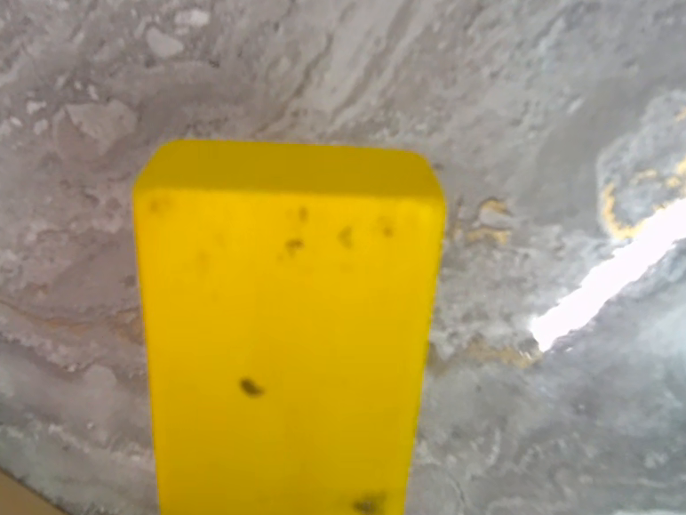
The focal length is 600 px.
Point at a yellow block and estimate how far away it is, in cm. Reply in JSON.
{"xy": [286, 239], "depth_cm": 5.6}
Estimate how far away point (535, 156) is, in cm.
8.6
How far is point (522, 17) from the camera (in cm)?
8.0
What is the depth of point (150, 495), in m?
0.121
